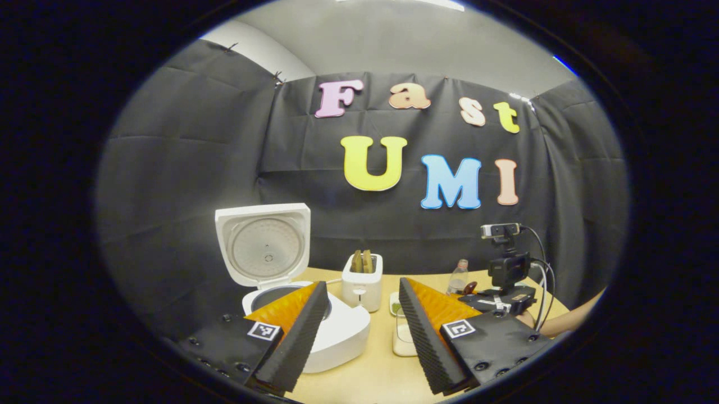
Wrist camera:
The range from the camera to point (424,197) is 910 mm.
Comparing point (481,164) with point (258,313), the object at greater depth is point (481,164).
The z-distance from the camera to point (491,108) is 797 mm.
Seen from the camera, point (302,282) lies at a depth of 449 mm.
The vector from point (491,108) to point (342,179) has a length of 1170 mm.
Point (342,179) appears at a camera distance of 960 mm.
